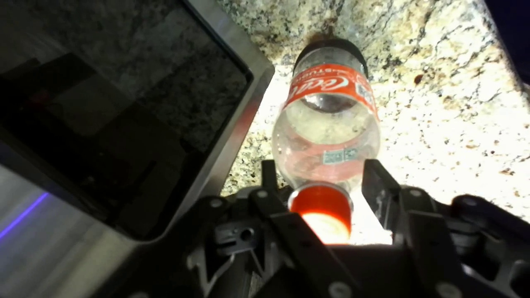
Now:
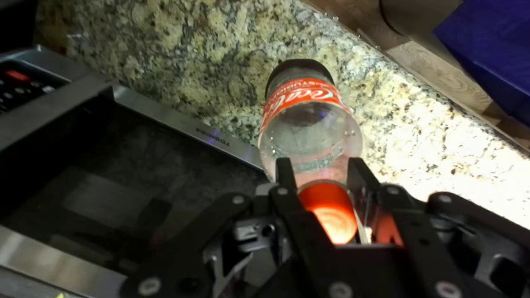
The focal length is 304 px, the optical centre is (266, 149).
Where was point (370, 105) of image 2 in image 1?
out of view
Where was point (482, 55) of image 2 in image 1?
out of view
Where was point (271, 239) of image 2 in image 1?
on the gripper
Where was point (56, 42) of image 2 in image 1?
out of view
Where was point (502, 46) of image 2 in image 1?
out of view
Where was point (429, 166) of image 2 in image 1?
[390, 60]
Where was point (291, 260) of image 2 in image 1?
on the gripper
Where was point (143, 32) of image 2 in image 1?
out of view
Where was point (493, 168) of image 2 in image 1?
[471, 91]
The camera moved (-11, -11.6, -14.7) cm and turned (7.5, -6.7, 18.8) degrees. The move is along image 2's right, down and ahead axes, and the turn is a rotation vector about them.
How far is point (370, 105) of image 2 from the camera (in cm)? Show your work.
In image 1: out of view, so can't triangulate
Estimated depth ≈ 41.0 cm
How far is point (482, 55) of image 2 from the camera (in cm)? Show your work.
In image 1: out of view, so can't triangulate
Estimated depth ≈ 43.8 cm
